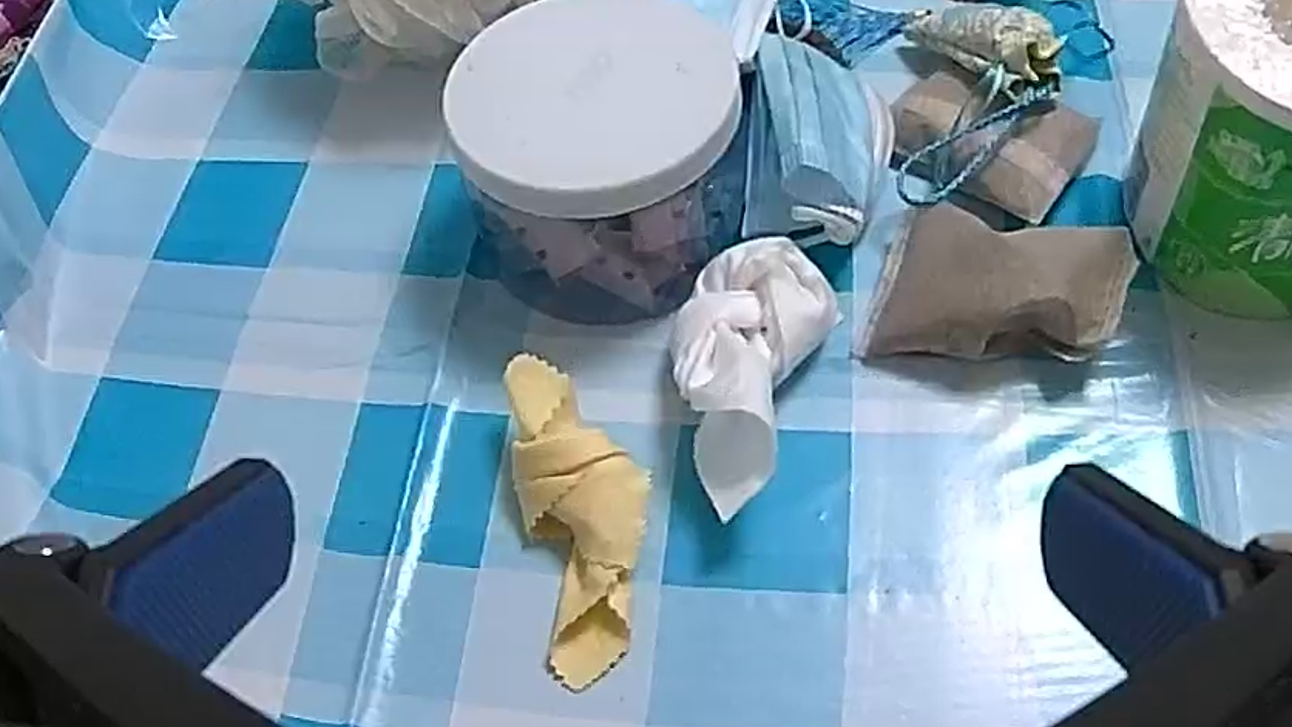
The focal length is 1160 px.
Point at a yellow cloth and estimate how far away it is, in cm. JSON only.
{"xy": [584, 522], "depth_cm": 33.1}
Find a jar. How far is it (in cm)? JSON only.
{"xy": [591, 152], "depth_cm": 35.8}
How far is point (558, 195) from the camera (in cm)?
35.1
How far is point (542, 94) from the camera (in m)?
0.377
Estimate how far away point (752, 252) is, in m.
0.377
